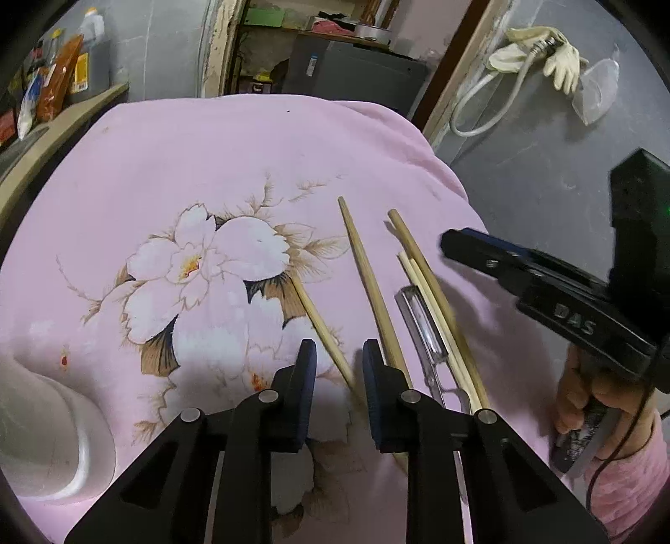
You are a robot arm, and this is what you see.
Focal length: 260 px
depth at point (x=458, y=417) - 6.8 centimeters
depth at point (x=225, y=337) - 11.1 centimeters
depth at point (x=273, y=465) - 8.4 centimeters
